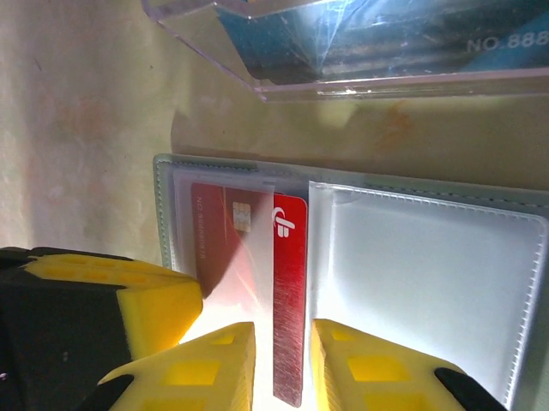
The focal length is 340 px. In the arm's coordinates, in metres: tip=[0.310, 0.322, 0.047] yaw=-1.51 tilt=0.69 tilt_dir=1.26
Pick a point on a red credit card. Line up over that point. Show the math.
Red credit card: pixel (290, 300)
Spot straight below the gripper: (335, 295)
Error right in the image ~ -0.017 m
Error up in the image ~ -0.005 m
Image right, in the arm's axes = (cos(yaw), sin(yaw)) = (cos(-1.51), sin(-1.51)) = (0.061, -0.998)
Image up, in the arm's axes = (-sin(yaw), cos(yaw)) = (0.998, 0.061)
Move = error right * image right + error up * image up = -0.017 * (0.061, -0.998) + (-0.005) * (0.998, 0.061) = (-0.006, 0.017) m
Goal = tip + move = (0.310, 0.322) + (-0.006, 0.017) = (0.304, 0.339) m
Length of the move = sqrt((-0.006)**2 + 0.017**2) = 0.018 m
Already lined up (within 0.02 m)? 0.018 < 0.02, so yes
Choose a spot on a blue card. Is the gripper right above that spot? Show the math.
Blue card: pixel (369, 34)
Spot straight below the gripper: (335, 295)
Error right in the image ~ 0.018 m
Error up in the image ~ 0.077 m
Image right, in the arm's axes = (cos(yaw), sin(yaw)) = (cos(-1.51), sin(-1.51)) = (0.061, -0.998)
Image up, in the arm's axes = (-sin(yaw), cos(yaw)) = (0.998, 0.061)
Move = error right * image right + error up * image up = 0.018 * (0.061, -0.998) + 0.077 * (0.998, 0.061) = (0.078, -0.013) m
Goal = tip + move = (0.310, 0.322) + (0.078, -0.013) = (0.388, 0.309) m
Length of the move = sqrt(0.078**2 + (-0.013)**2) = 0.079 m
Lined up (within 0.02 m)? 0.079 >= 0.02, so no
